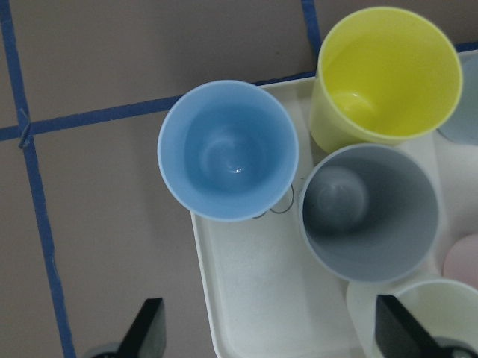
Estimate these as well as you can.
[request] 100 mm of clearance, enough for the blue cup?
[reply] Yes
